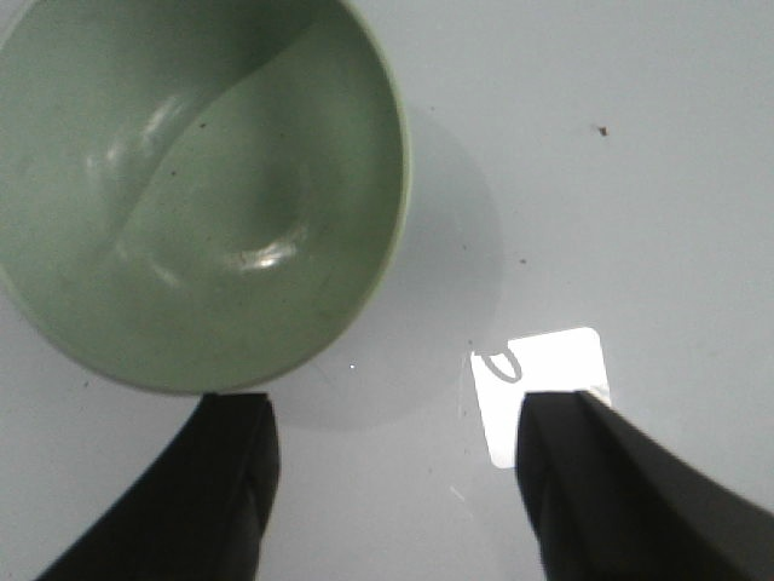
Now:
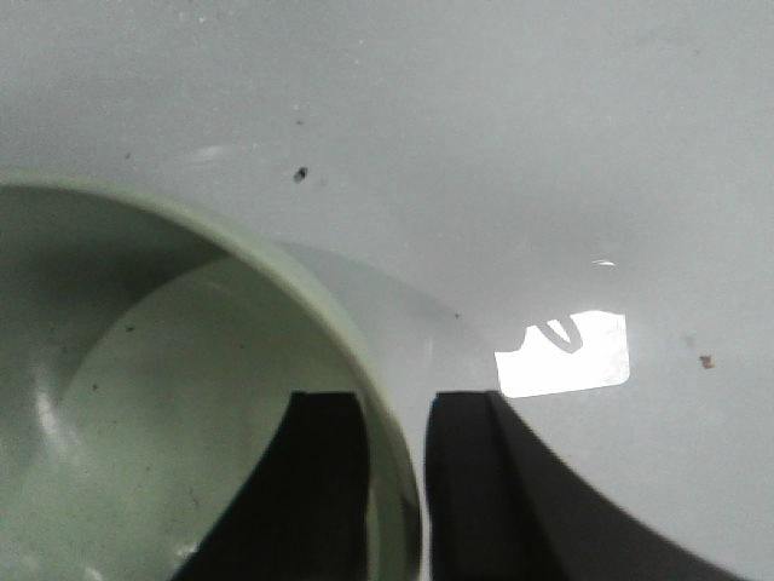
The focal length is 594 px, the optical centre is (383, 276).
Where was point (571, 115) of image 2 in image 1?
out of view
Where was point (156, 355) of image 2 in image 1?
[221, 154]
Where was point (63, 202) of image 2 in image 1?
[173, 21]
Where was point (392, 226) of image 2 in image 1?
[386, 58]
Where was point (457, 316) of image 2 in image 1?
[433, 120]
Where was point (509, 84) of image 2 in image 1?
out of view
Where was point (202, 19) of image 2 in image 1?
out of view
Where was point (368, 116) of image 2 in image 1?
out of view
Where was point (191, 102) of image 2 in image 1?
out of view
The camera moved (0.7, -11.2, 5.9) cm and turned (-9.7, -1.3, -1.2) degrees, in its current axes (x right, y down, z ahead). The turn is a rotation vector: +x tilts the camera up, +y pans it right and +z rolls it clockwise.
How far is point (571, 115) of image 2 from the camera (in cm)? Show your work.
Same point in image 1: out of view, so can't triangulate
Estimated depth ≈ 15.1 cm
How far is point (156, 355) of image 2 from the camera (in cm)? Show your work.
Same point in image 1: (221, 154)
Lens distortion: small
Without the rotation = (221, 154) rotated by (9.7, 1.3, 1.2) degrees = (231, 42)
Disparity in y = 42 - 355 = -313 px
Pixels from centre = 42 - 276 = -234 px
Depth = (focal length · move down - pixels from centre · move ahead) / disparity = (594 · (-11.2) - (-234) · 5.9) / (-313) = (-6652.8 - (-1380.6)) / (-313) = -5272.2 / (-313) = 16.8 cm
